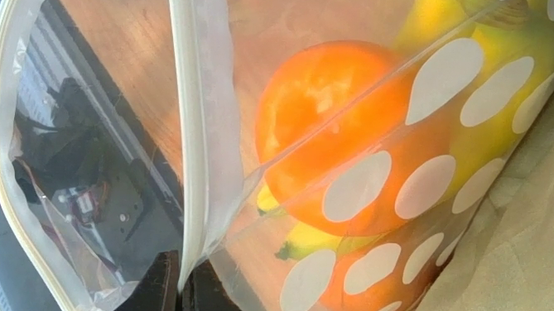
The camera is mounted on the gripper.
How far away does the point at column 437, row 0 sit from the point where this was shot? 198 mm
Is the point at column 179, row 303 more remote from the camera than the point at column 532, row 98? no
Tell me how far into the scene the point at column 322, row 62 sits, measured from the camera. 200 mm
depth from camera for the point at column 408, row 206 222 mm
What's the distance from my viewpoint to the point at column 344, row 247? 221 mm
Could you tell me how far apart the point at column 437, row 0 and the point at column 179, row 303 really are? 145 mm
Report the point-to-point distance between the point at column 532, row 98 and the point at column 344, row 247. 91 mm
